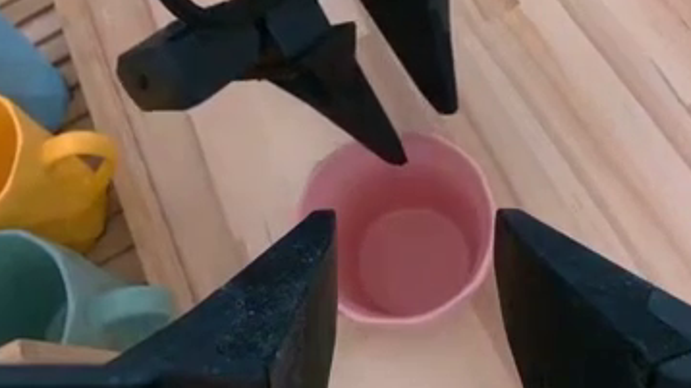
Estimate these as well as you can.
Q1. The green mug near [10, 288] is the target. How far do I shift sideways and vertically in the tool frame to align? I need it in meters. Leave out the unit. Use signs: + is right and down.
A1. (-0.192, 0.134)

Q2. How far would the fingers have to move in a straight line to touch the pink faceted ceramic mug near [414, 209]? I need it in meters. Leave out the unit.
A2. 0.253

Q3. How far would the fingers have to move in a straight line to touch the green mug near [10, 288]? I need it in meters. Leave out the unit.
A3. 0.291

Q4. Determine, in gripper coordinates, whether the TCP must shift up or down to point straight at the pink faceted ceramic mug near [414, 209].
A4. down

